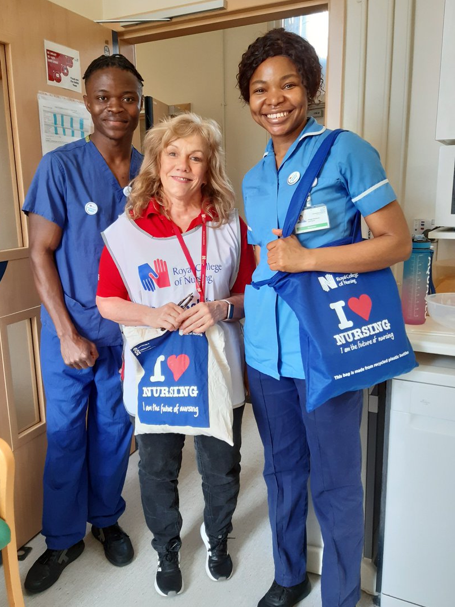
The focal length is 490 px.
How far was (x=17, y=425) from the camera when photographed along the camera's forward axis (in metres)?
1.85

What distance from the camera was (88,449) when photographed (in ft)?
5.91

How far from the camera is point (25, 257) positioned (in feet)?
5.80

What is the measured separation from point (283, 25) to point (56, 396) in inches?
131

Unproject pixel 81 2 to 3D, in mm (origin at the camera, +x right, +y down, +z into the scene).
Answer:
(-673, -1382, 2241)

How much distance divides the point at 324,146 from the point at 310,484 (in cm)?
89

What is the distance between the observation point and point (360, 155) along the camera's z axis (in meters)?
1.13

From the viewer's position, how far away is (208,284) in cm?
138

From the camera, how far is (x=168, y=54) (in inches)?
145

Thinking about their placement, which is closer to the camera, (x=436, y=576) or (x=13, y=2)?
(x=436, y=576)

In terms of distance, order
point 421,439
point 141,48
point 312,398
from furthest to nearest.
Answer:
point 141,48 → point 421,439 → point 312,398

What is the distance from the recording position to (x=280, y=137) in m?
1.26

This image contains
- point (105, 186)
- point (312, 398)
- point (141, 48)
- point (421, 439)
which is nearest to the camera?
point (312, 398)

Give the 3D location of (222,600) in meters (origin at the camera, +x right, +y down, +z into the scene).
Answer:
(-0.02, 0.96, 1.58)

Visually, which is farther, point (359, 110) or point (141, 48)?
point (141, 48)

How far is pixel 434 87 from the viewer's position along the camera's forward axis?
179 centimetres

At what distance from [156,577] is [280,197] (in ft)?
4.22

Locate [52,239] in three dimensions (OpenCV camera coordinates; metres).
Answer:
(-0.56, -0.21, 1.57)

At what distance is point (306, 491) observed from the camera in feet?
4.75

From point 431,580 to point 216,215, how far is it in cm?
121

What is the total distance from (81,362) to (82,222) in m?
0.45

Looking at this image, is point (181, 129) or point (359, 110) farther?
point (359, 110)

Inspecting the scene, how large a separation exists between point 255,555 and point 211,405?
2.60 feet
